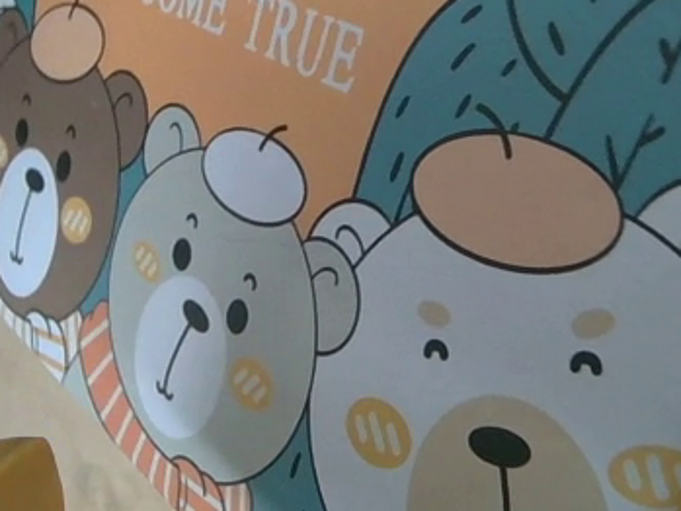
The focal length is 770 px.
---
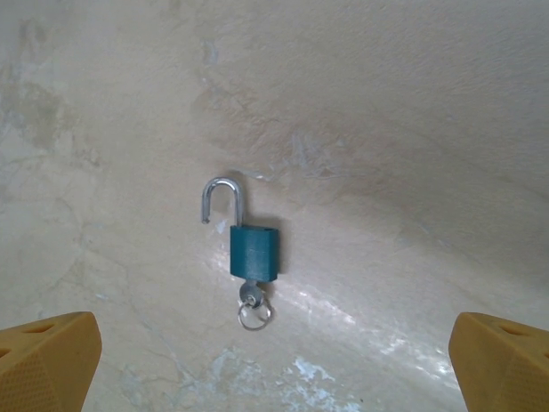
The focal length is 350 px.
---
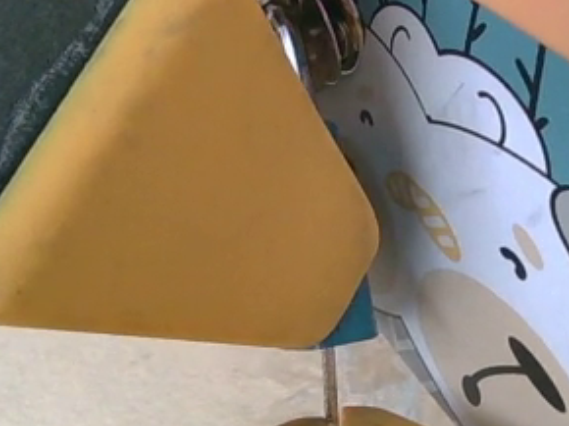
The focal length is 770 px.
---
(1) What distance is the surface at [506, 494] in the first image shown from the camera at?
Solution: 7.8 cm.
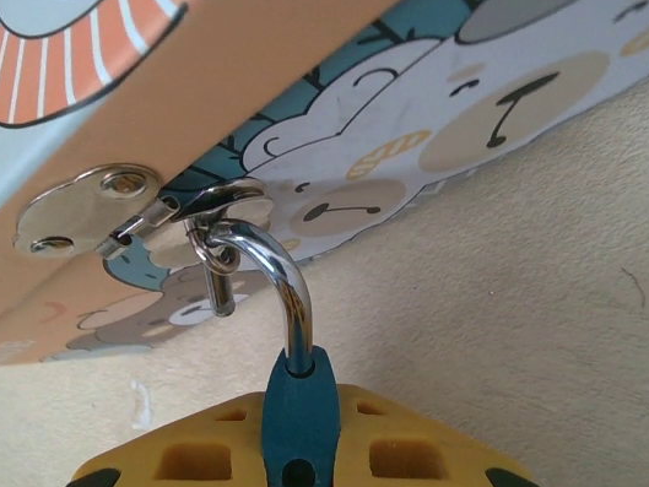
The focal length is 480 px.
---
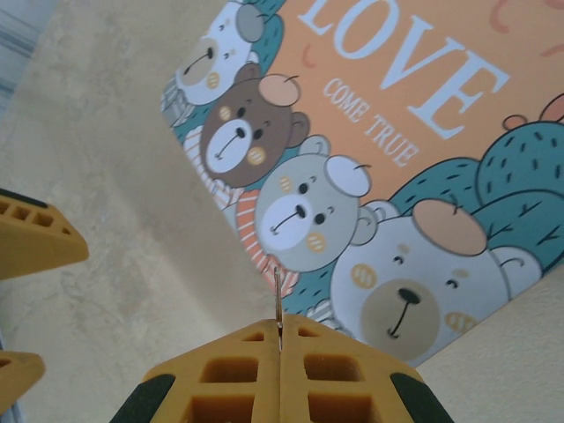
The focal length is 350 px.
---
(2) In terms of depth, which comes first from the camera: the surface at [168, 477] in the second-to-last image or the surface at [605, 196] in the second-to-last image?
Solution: The surface at [168, 477] in the second-to-last image.
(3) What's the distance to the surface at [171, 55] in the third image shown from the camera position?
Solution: 6.2 cm.
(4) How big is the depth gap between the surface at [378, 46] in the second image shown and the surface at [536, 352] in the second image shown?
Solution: 7.0 cm.
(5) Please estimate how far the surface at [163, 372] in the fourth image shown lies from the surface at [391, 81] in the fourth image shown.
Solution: 11.0 cm.
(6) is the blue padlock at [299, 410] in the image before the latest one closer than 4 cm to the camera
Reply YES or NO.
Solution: NO.
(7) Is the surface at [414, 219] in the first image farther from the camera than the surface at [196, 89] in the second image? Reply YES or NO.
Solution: NO.
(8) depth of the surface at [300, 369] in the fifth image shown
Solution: 6.6 cm.
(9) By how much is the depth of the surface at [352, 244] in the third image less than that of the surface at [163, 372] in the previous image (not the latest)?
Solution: 5.5 cm.
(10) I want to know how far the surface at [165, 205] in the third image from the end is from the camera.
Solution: 6.6 cm.
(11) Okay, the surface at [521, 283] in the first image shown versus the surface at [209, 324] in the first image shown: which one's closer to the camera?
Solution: The surface at [521, 283] in the first image shown.
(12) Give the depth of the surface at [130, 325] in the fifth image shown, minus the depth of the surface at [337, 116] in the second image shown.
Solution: 13.1 cm.
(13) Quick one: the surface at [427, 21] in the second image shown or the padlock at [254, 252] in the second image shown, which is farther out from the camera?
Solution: The padlock at [254, 252] in the second image shown.
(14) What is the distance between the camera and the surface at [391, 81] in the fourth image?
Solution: 6.2 cm.
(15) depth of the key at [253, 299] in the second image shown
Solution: 17.1 cm.
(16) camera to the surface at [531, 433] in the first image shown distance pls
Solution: 7.5 cm.
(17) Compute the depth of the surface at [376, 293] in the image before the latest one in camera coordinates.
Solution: 11.0 cm.
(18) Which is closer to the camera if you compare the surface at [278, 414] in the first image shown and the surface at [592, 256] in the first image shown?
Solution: The surface at [592, 256] in the first image shown.
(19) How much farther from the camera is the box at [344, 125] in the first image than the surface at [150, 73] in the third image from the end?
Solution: 2.3 cm.
